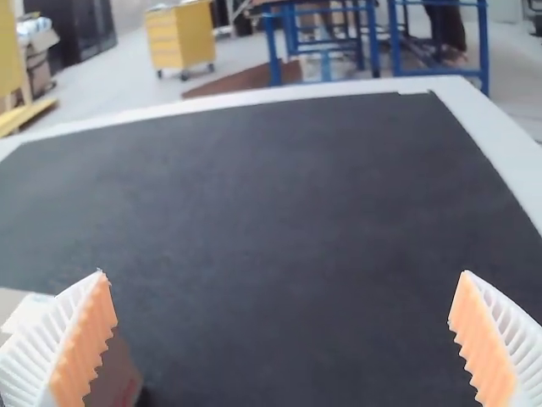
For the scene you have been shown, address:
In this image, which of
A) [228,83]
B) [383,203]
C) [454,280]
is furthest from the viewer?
[228,83]

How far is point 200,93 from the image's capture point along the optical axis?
99.84 inches

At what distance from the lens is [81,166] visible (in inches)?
30.98

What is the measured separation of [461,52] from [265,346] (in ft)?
11.861

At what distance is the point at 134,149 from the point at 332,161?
38.0 centimetres

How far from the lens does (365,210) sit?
1.692ft

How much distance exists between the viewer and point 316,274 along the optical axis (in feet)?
1.405

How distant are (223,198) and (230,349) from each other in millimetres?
265

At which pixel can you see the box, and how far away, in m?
[111,382], 0.288 m

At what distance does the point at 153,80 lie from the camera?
12.464ft

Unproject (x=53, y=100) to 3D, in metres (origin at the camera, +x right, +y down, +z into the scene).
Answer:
(-2.061, -1.043, 3.725)

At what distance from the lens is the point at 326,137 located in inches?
28.50

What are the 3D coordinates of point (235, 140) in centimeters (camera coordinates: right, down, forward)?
(-7.1, -12.2, 77.1)

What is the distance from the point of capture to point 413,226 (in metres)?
0.473

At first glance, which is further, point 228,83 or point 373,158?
point 228,83

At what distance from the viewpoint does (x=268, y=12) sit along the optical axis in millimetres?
2315

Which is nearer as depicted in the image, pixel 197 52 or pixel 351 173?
pixel 351 173

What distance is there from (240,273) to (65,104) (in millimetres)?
3944
